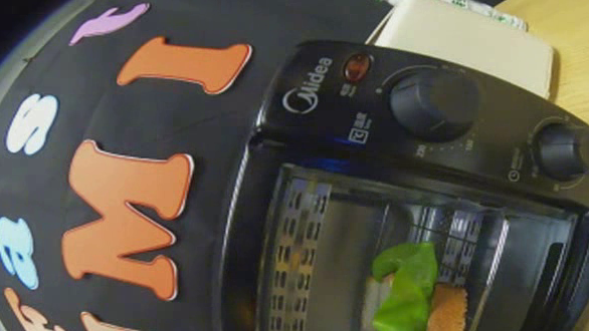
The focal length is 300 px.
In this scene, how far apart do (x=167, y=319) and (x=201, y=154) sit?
390mm

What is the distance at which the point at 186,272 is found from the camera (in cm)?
55.9

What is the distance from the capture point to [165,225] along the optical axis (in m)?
0.536

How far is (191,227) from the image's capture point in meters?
0.545

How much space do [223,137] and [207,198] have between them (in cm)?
11.5

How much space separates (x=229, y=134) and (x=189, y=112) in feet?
0.311

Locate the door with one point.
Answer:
[580,285]

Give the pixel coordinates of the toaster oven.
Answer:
(423,185)

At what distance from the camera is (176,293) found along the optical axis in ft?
1.847

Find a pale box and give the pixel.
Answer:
(474, 44)

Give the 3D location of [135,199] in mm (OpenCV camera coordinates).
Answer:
(-335, 44, 515)

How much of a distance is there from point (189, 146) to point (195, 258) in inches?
8.69

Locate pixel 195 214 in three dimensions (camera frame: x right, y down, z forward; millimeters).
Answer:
(-199, 82, 541)

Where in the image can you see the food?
(419, 315)

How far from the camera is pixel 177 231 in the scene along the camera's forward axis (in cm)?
54.2

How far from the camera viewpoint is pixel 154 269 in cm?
54.5

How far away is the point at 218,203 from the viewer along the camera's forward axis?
54.3 centimetres

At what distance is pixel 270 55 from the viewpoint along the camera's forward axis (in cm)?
50.8
